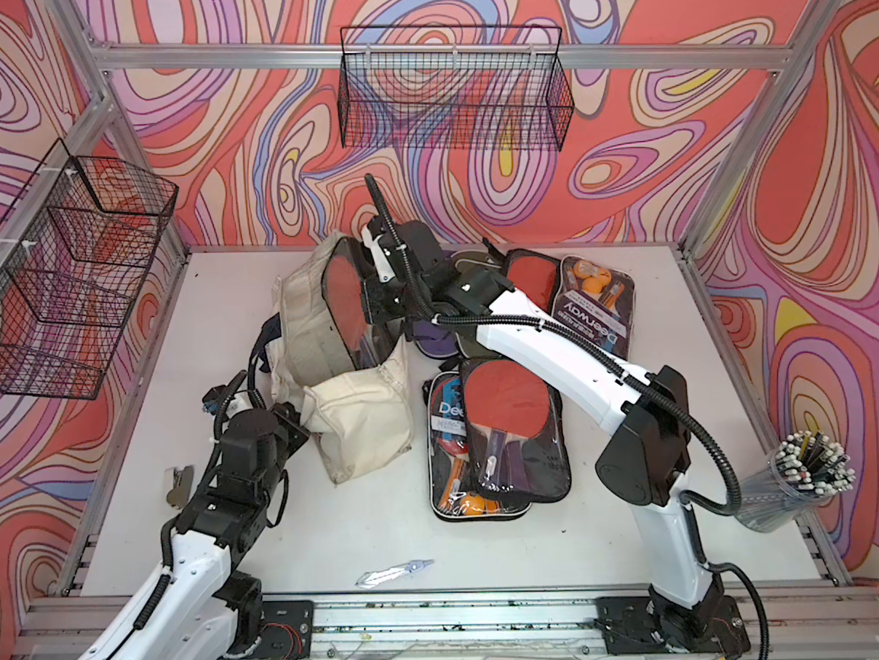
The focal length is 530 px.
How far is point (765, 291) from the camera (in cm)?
100.8
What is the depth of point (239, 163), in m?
1.097
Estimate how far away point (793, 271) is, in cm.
93.1
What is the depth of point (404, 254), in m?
0.621
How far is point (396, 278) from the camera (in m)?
0.653
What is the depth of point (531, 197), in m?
1.170
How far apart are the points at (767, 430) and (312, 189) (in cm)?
101.5
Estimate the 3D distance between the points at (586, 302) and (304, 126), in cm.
65.6
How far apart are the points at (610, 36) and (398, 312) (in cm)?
63.0
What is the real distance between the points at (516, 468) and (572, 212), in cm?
61.1
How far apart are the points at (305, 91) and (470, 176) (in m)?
0.374
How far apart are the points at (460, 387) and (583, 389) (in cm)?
44.1
